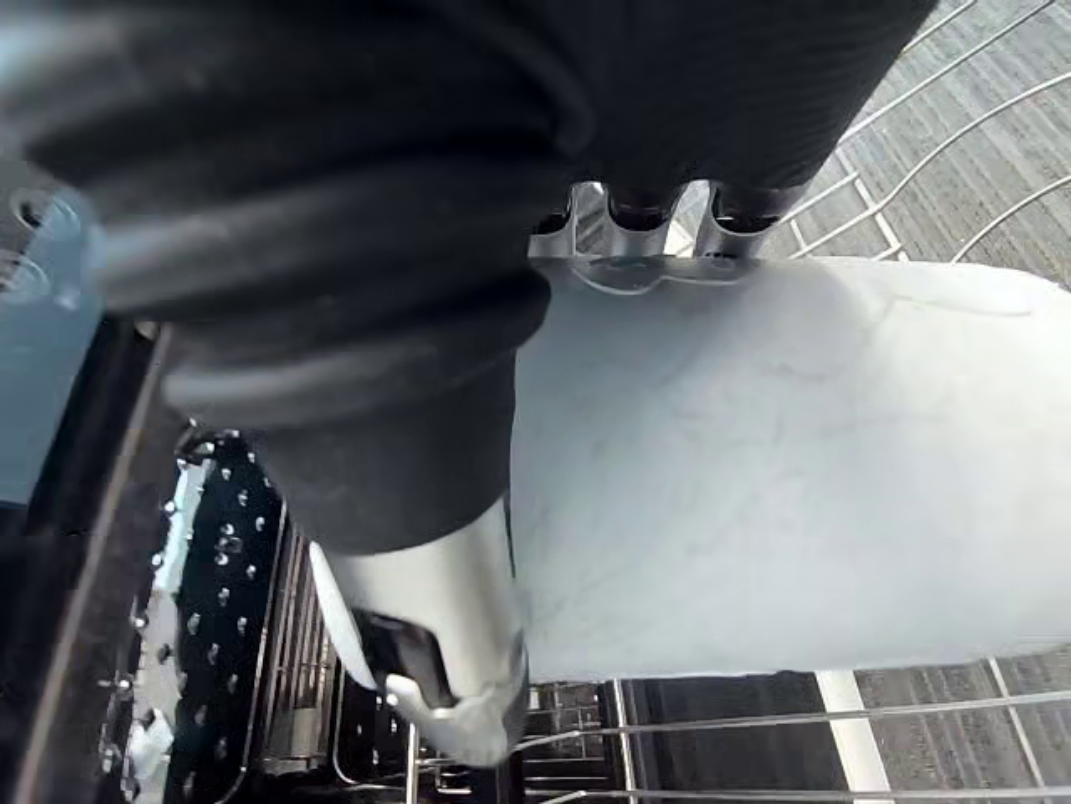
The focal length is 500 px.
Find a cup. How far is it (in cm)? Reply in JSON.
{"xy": [787, 468], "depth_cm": 8.5}
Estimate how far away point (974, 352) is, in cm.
9.4
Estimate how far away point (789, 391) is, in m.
0.087
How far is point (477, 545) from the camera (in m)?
0.069
